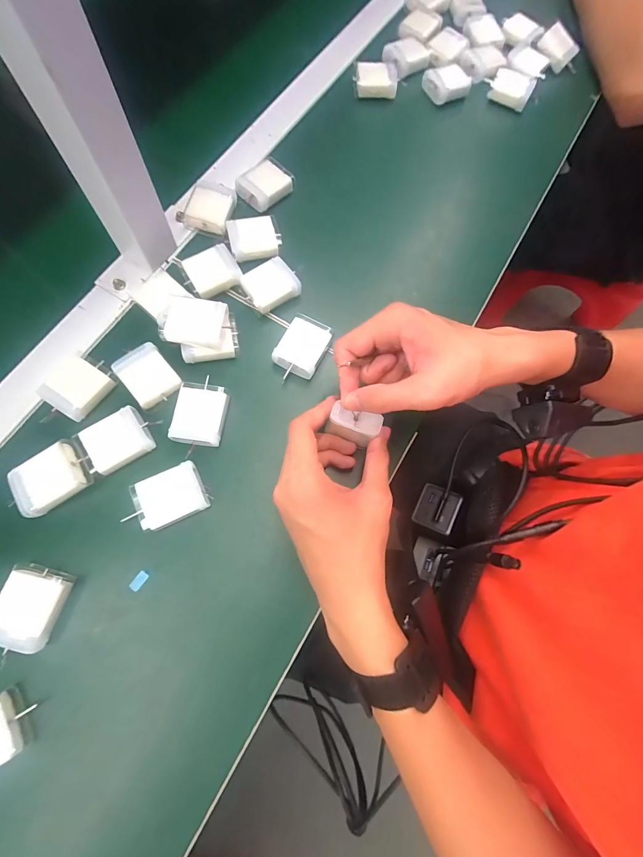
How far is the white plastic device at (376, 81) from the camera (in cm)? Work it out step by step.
Opposite edges: (354, 81), (398, 81)
Physical span ≈ 5.3 cm
Span in the image = 398 − 354 = 44 px
Focal length ≈ 360 px
Depth = focal length × physical span ÷ span in the image = 360 × 5.3 ÷ 44 = 43.4 cm
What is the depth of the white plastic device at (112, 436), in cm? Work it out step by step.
Opposite edges: (86, 456), (147, 423)
Physical span ≈ 5.8 cm
Span in the image = √((147 − 86)² + (456 − 423)²) = 69 px
Depth = focal length × physical span ÷ span in the image = 360 × 5.8 ÷ 69 = 30.3 cm
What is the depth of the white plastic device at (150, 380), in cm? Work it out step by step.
Opposite edges: (129, 351), (166, 399)
Physical span ≈ 5.3 cm
Span in the image = √((166 − 129)² + (399 − 351)²) = 61 px
Depth = focal length × physical span ÷ span in the image = 360 × 5.3 ÷ 61 = 31.3 cm
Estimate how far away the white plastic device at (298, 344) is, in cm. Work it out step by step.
Opposite edges: (317, 322), (284, 378)
Physical span ≈ 6.2 cm
Span in the image = √((317 − 284)² + (378 − 322)²) = 65 px
Depth = focal length × physical span ÷ span in the image = 360 × 6.2 ÷ 65 = 34.3 cm
